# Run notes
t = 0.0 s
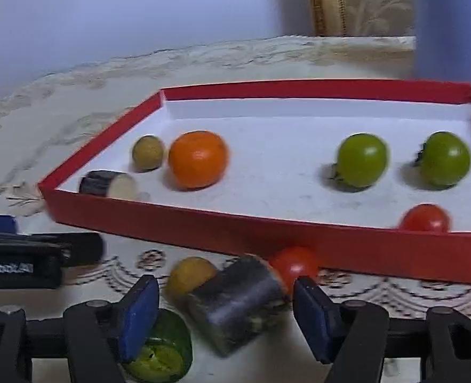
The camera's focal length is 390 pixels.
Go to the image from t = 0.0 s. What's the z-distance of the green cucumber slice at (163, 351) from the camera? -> 5.5 in
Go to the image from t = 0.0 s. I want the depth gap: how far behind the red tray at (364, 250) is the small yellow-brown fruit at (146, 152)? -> 5.1 in
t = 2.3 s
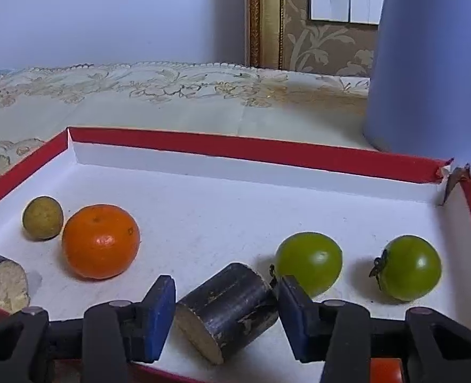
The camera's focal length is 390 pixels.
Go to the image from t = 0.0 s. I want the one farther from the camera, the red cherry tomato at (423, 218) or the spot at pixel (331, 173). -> The spot at pixel (331, 173)
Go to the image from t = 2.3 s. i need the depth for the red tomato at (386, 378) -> 5.1 in
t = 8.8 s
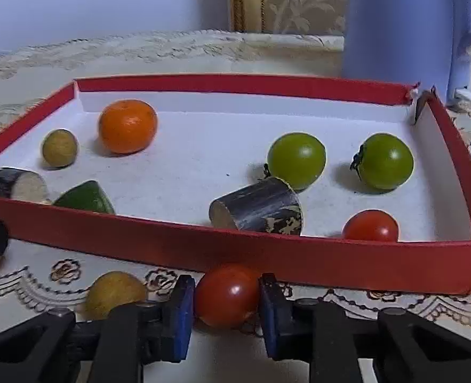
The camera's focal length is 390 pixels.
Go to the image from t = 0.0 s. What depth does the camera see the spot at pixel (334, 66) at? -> 18.6 in
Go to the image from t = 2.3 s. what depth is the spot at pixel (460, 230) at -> 8.9 in
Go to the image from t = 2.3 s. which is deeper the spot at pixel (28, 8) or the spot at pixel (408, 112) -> The spot at pixel (28, 8)
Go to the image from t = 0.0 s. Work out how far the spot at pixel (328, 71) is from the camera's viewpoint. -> 18.0 in
